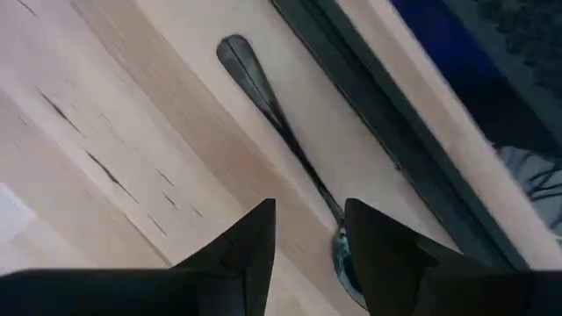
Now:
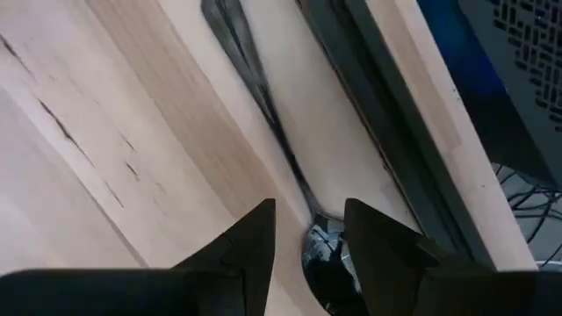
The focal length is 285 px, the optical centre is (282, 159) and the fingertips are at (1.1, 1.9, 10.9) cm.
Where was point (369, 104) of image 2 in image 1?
[373, 113]
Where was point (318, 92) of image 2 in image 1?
[324, 108]
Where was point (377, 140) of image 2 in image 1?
[386, 145]
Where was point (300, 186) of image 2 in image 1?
[322, 194]
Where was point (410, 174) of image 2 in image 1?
[421, 172]
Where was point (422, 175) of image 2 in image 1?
[433, 172]
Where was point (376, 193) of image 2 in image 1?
[392, 193]
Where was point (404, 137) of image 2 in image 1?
[410, 140]
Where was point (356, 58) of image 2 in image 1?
[355, 74]
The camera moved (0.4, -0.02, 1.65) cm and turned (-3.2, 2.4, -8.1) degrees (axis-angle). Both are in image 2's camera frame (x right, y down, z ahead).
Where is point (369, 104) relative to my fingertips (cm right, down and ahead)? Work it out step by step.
Match in image 1: (373, 113)
Lens distortion: small
Without the rotation = (373, 113) rotated by (3.2, -2.4, 8.1) degrees = (367, 110)
Shift in y = 110 - 104 = 6 px, too small to triangulate
Depth ≈ 11.7 cm
Right of the camera = (x - centre x) * depth / focal length = (369 - 282) * 11.7 / 285 = 3.6 cm
Down from the camera = (y - centre y) * depth / focal length = (104 - 159) * 11.7 / 285 = -2.3 cm
From the fingertips = (right, down, depth) - fingertips = (3.6, -2.3, 11.7) - (1.1, 1.9, 10.9) = (2.5, -4.2, 0.8) cm
Between the fingers? no
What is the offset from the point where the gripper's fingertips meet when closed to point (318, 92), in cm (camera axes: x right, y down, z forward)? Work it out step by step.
Match in image 1: (324, 108)
Lens distortion: small
Without the rotation = (324, 108) rotated by (3.2, -2.4, 8.1) degrees = (320, 97)
Shift in y = 97 - 92 = 5 px, too small to triangulate
Depth ≈ 13.3 cm
Right of the camera = (x - centre x) * depth / focal length = (318 - 282) * 13.3 / 285 = 1.7 cm
Down from the camera = (y - centre y) * depth / focal length = (92 - 159) * 13.3 / 285 = -3.1 cm
From the fingertips = (right, down, depth) - fingertips = (1.7, -3.1, 13.3) - (1.1, 1.9, 10.9) = (0.6, -5.0, 2.4) cm
Between the fingers? no
